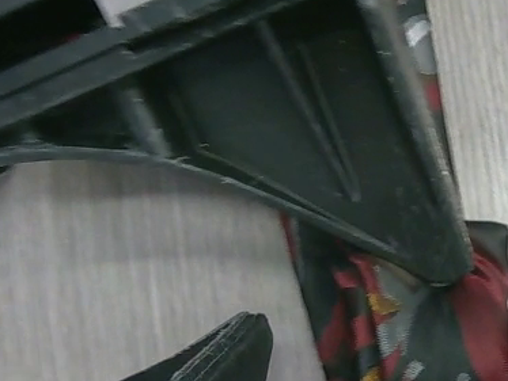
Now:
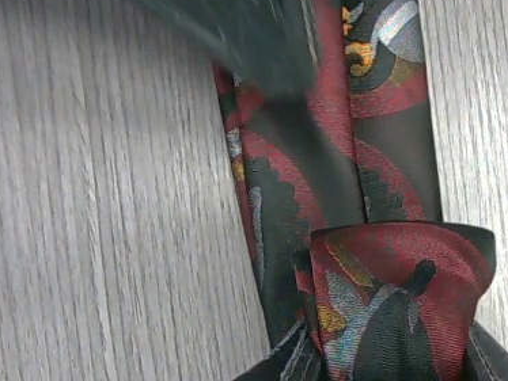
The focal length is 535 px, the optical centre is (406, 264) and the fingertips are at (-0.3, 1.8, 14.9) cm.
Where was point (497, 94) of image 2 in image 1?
out of view
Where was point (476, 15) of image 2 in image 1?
[486, 49]
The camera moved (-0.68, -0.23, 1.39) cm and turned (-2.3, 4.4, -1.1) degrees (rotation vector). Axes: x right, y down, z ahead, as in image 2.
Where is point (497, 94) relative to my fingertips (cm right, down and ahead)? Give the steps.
In image 1: out of view, so can't triangulate
Estimated depth ≈ 16.2 cm
Right of the camera = (x − centre x) × depth ÷ focal length = (497 − 406) × 16.2 ÷ 535 = 2.8 cm
Down from the camera = (y − centre y) × depth ÷ focal length = (94 − 264) × 16.2 ÷ 535 = -5.1 cm
Offset = (right, down, depth) − fingertips = (2.8, -5.1, 16.2) − (-0.3, 1.8, 14.9) = (3.1, -6.9, 1.3) cm
Between the fingers? no
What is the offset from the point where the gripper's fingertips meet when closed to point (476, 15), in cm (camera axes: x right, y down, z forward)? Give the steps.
In image 1: (486, 49)
Lens distortion: small
Without the rotation = (486, 49) rotated by (2.3, -4.4, 1.1) degrees = (450, 27)
Shift in x = 450 − 476 = -26 px
Pixels from centre = 450 − 406 = 44 px
Depth = (focal length × move right − pixels from centre × move ahead) ÷ shift = (535 × (-0.68) − 44 × 1.39) ÷ (-26) = (-363.8 − 61.16) ÷ (-26) = -424.96 ÷ (-26) = 16.3 cm
Right of the camera = (x − centre x) × depth ÷ focal length = (476 − 406) × 16.3 ÷ 535 = 2.1 cm
Down from the camera = (y − centre y) × depth ÷ focal length = (15 − 264) × 16.3 ÷ 535 = -7.6 cm
Offset = (right, down, depth) − fingertips = (2.1, -7.6, 16.3) − (-0.3, 1.8, 14.9) = (2.4, -9.4, 1.4) cm
Between the fingers? no
